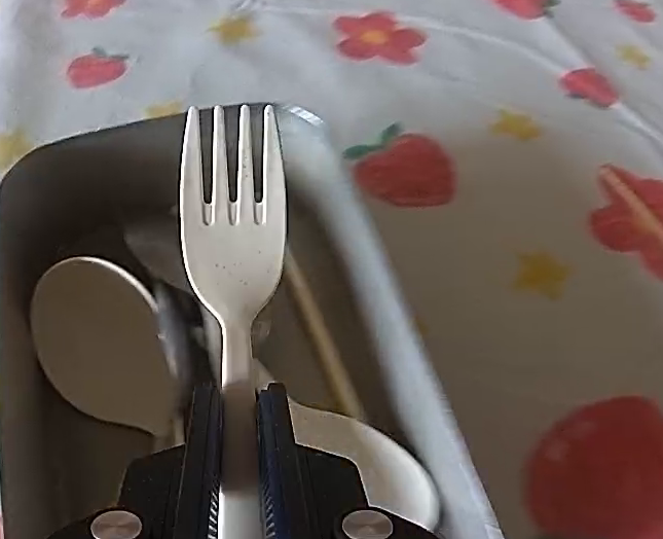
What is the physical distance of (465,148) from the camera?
1.005 feet

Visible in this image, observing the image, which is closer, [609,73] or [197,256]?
[197,256]

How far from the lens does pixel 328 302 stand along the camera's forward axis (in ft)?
0.804

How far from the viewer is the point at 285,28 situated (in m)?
0.357

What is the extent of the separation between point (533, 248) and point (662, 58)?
0.725ft

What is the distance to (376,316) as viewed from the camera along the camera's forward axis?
21.2 centimetres

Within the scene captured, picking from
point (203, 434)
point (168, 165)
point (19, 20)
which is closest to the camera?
point (203, 434)

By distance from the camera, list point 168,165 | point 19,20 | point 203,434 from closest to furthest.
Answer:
1. point 203,434
2. point 168,165
3. point 19,20

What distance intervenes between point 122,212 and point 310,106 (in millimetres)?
116

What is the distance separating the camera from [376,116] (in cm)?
31.5

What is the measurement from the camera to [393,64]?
0.341 m

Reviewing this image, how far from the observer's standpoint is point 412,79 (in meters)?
0.334

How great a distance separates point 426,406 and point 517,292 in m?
0.099

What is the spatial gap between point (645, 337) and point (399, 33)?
0.733 ft

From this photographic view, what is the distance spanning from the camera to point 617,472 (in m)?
0.215

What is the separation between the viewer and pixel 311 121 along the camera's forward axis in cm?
22.7

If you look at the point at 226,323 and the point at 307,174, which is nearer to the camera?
the point at 226,323

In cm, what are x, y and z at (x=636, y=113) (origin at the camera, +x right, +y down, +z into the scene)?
(18.4, -8.9, 33.8)

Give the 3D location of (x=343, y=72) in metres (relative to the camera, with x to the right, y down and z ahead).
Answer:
(0.008, -0.107, 0.334)

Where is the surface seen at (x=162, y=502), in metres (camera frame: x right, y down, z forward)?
(-0.024, 0.035, 0.087)

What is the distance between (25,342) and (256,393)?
0.108 m

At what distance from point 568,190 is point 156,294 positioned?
20.4cm

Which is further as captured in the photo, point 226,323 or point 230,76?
point 230,76
